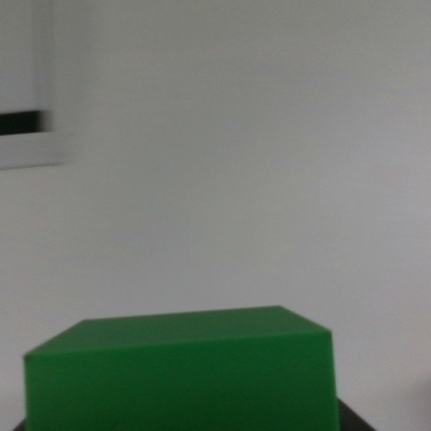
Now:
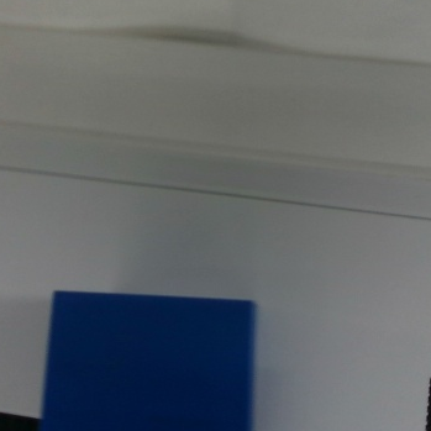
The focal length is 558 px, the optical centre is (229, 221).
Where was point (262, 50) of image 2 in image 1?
out of view
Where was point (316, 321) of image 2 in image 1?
out of view
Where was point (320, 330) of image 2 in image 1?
out of view
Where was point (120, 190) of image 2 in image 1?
out of view
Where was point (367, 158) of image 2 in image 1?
out of view
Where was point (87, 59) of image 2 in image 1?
out of view
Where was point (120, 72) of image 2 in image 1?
out of view
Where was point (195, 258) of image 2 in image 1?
out of view
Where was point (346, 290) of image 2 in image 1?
out of view
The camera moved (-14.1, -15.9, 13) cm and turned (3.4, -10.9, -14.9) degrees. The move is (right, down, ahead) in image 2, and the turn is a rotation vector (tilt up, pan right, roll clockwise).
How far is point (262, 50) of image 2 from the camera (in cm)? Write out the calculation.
In image 1: out of view, so can't triangulate
Estimated depth ≈ 19.6 cm
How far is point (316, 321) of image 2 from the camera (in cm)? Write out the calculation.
In image 1: out of view, so can't triangulate
Estimated depth ≈ 17.6 cm
